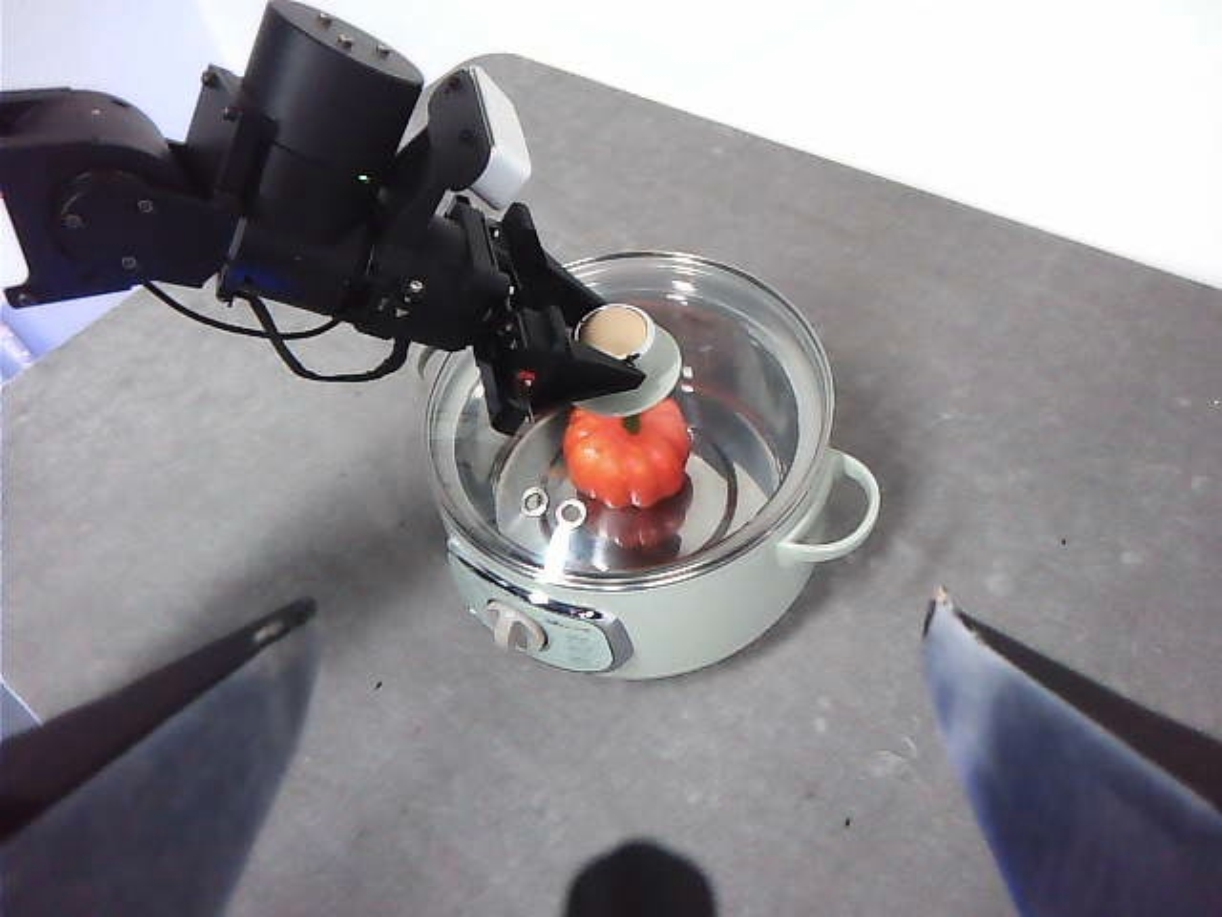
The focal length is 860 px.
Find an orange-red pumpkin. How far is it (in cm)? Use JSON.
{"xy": [629, 457], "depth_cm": 51.8}
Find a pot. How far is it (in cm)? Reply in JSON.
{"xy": [726, 595], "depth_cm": 46.0}
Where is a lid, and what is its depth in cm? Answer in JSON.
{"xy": [755, 383], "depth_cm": 56.5}
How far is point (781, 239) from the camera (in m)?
0.78
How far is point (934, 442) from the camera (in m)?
0.63
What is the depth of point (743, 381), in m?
0.57
